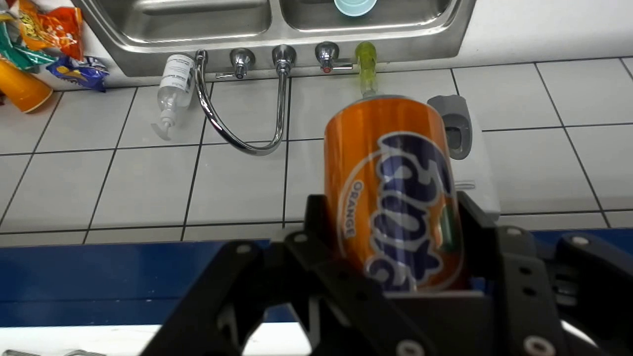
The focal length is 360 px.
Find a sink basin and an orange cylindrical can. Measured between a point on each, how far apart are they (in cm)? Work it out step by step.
Sink basin: pixel (146, 30), depth ≈ 86.1 cm
Orange cylindrical can: pixel (389, 187), depth ≈ 13.2 cm
Difference in the image plane ≈ 56.0 cm
Depth difference = 86.1 − 13.2 = 72.9 cm
Straight-line distance = √(difference in the image plane² + depth difference²) = √(56.0² + 72.9²) = 91.9 cm
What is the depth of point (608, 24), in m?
0.811
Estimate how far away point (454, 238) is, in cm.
12.9
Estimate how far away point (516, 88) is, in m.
0.864
